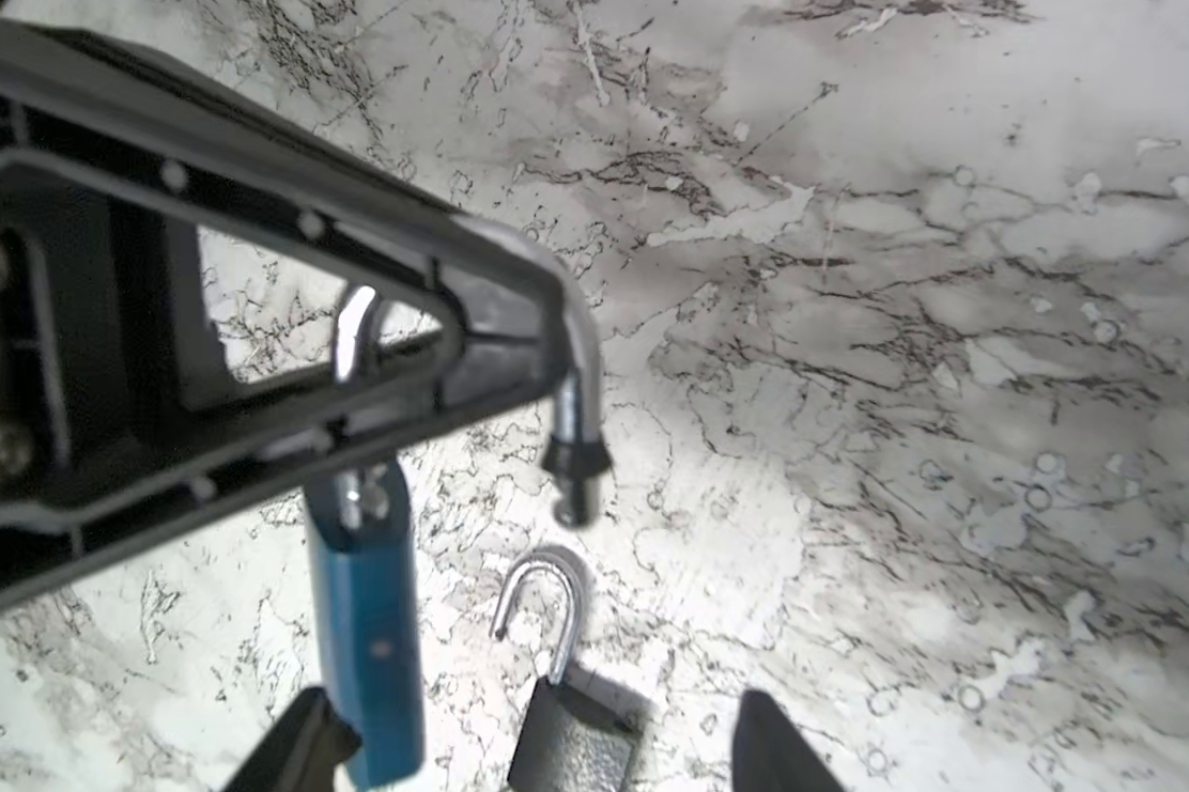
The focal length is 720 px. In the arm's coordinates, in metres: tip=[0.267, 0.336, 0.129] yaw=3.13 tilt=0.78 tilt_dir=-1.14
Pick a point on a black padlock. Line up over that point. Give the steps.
Black padlock: at (572, 761)
Going straight down, the gripper lands at: (691, 606)
Error right in the image: about -0.032 m
Error up in the image: about -0.037 m
Image right, in the arm's axes = (cos(yaw), sin(yaw)) = (cos(3.13), sin(3.13)) = (-1.000, 0.012)
Image up, in the arm's axes = (-sin(yaw), cos(yaw)) = (-0.012, -1.000)
Move = error right * image right + error up * image up = -0.032 * (-1.000, 0.012) + (-0.037) * (-0.012, -1.000) = (0.032, 0.037) m
Goal = tip + move = (0.267, 0.336) + (0.032, 0.037) = (0.299, 0.373) m
Distance to move = sqrt(0.032^2 + 0.037^2) = 0.049 m
Lined up before the move (within 0.02 m)? 0.049 >= 0.02, so no
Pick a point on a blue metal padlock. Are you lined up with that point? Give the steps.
Blue metal padlock: at (358, 507)
Going straight down, the gripper lands at: (691, 606)
Error right in the image: about -0.022 m
Error up in the image: about 0.027 m
Image right, in the arm's axes = (cos(yaw), sin(yaw)) = (cos(3.13), sin(3.13)) = (-1.000, 0.012)
Image up, in the arm's axes = (-sin(yaw), cos(yaw)) = (-0.012, -1.000)
Move = error right * image right + error up * image up = -0.022 * (-1.000, 0.012) + 0.027 * (-0.012, -1.000) = (0.022, -0.027) m
Goal = tip + move = (0.267, 0.336) + (0.022, -0.027) = (0.289, 0.309) m
Distance to move = sqrt(0.022^2 + (-0.027)^2) = 0.035 m
Lined up (within 0.02 m)? 0.035 >= 0.02, so no
